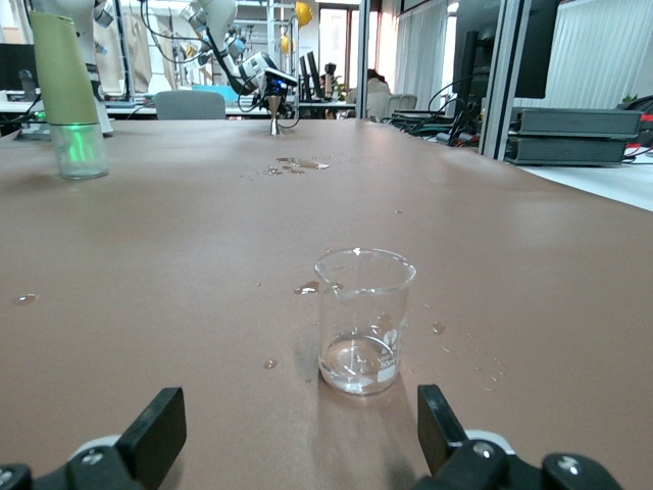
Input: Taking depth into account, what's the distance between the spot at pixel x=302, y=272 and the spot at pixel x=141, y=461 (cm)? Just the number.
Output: 22.8
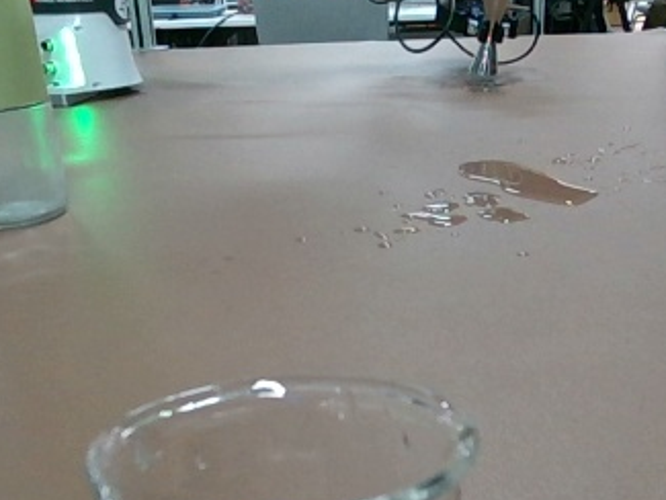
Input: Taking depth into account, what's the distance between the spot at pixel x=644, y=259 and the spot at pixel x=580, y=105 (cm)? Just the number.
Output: 48.5
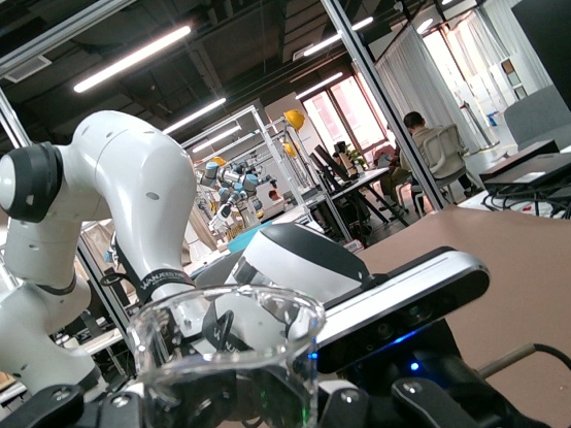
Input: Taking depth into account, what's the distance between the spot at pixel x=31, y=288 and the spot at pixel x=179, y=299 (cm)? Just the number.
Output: 67.6
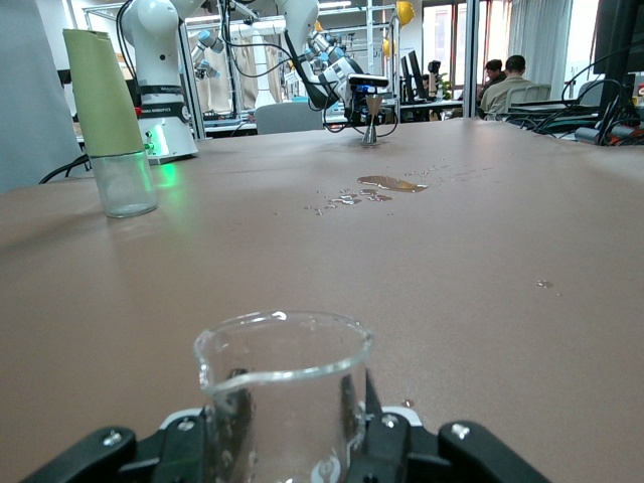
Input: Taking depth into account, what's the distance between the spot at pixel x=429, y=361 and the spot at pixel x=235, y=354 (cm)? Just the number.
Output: 10.2
